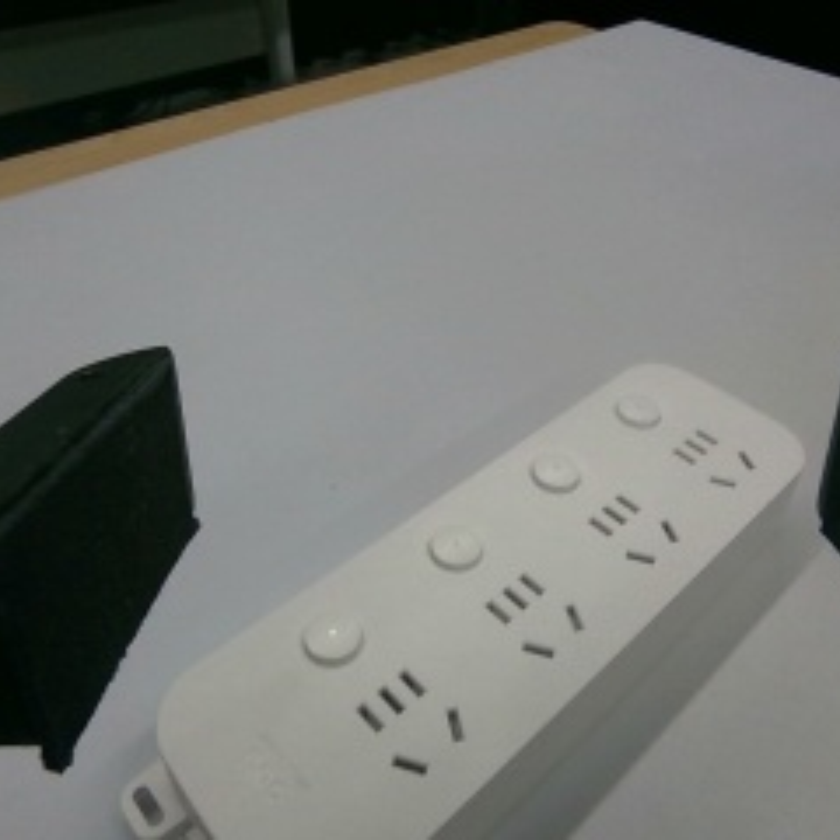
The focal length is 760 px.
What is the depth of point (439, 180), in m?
0.457
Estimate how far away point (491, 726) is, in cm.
17.3
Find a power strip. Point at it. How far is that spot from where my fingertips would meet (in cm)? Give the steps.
Where the fingertips would meet: pixel (519, 434), depth: about 11.2 cm
Power strip: pixel (383, 715), depth: about 17.4 cm
Ahead = object depth - fingertip depth = 17.4 - 11.2 = 6.2 cm
Right of the fingertips: about -2.6 cm
Down from the fingertips: about 6.6 cm
Straight-line distance = sqrt(ahead^2 + right^2 + down^2) = sqrt(6.2^2 + (-2.6)^2 + 6.6^2) = 9.4 cm
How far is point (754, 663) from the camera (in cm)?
22.0
